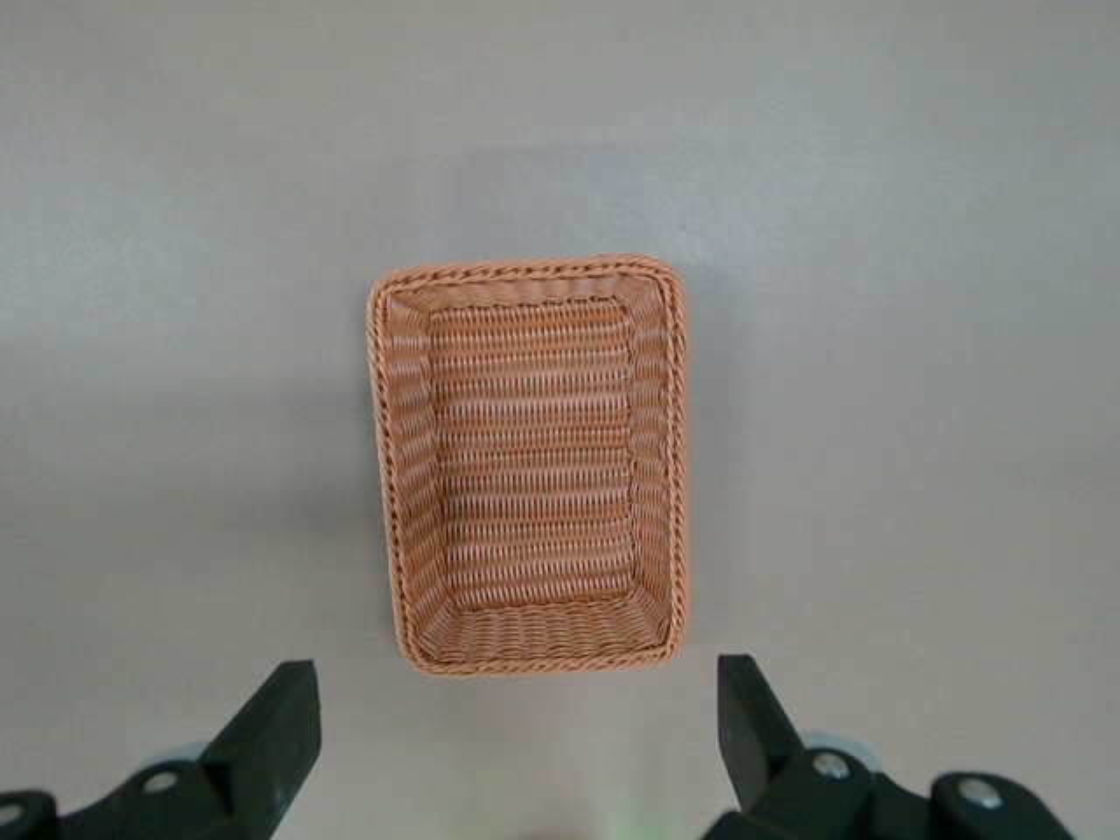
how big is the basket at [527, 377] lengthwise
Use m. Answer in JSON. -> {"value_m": 0.338}
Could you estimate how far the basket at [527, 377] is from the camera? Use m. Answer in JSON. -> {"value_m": 0.584}
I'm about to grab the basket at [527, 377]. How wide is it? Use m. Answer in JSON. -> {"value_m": 0.241}
